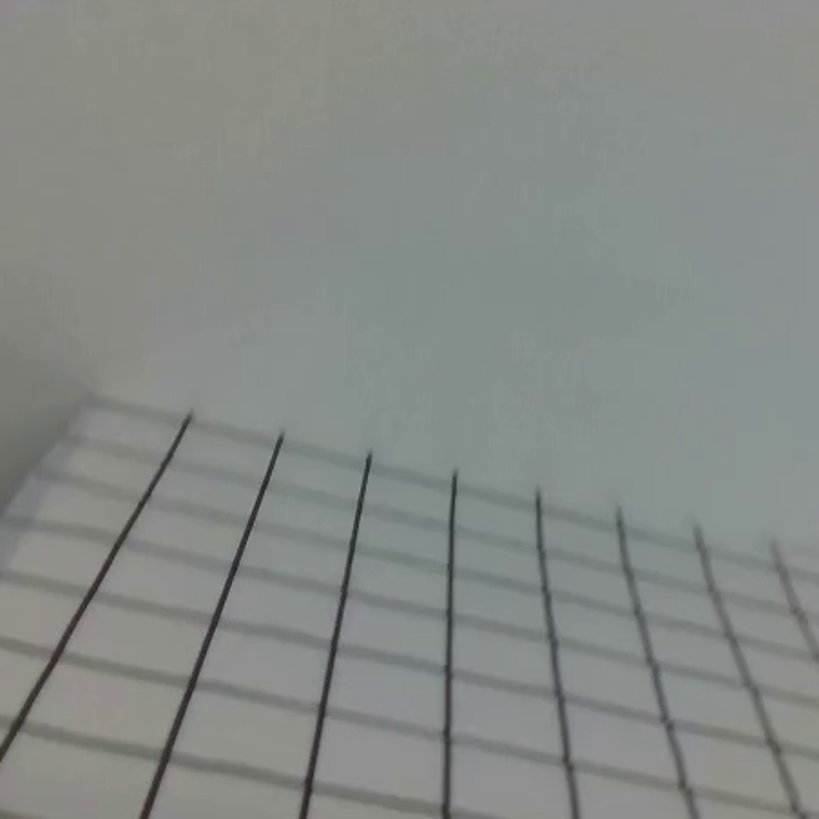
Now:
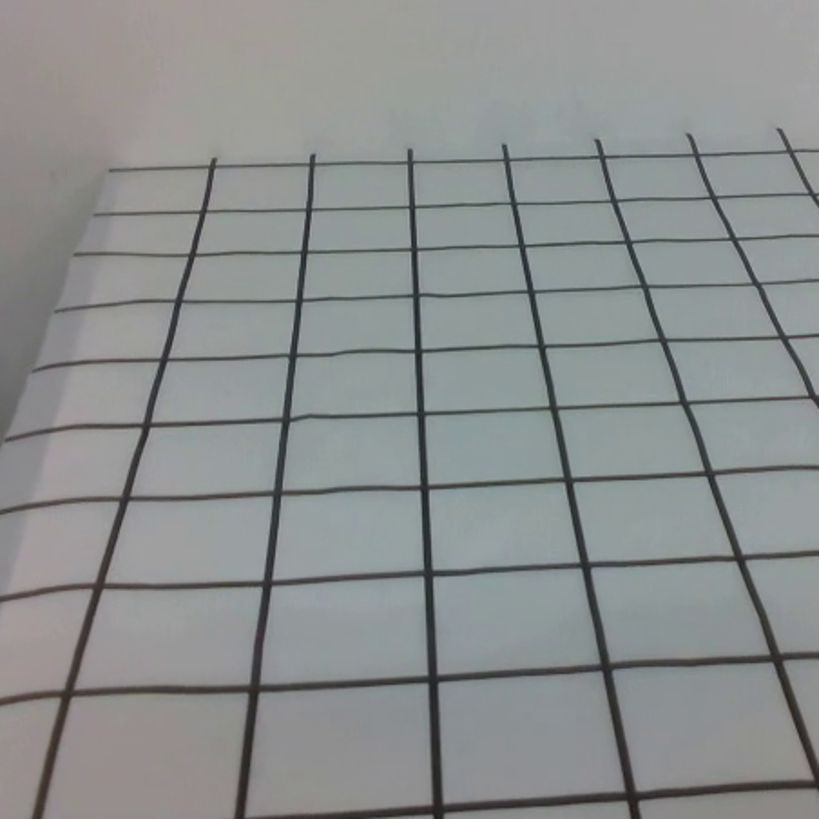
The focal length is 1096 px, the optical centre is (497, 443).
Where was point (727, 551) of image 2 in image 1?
out of view
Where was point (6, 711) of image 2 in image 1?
out of view
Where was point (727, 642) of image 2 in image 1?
out of view
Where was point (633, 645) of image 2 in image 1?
out of view
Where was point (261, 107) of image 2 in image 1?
[250, 382]
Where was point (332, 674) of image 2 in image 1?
out of view
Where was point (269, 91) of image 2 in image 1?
[262, 371]
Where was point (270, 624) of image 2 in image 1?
out of view
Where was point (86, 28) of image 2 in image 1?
[119, 275]
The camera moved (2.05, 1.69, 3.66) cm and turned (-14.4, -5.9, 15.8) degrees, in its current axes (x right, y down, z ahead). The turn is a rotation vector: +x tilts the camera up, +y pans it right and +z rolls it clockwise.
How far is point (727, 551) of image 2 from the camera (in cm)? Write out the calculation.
Same point in image 1: out of view, so can't triangulate
Depth ≈ 37.5 cm
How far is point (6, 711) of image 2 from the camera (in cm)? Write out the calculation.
Same point in image 1: out of view, so can't triangulate
Depth ≈ 31.8 cm
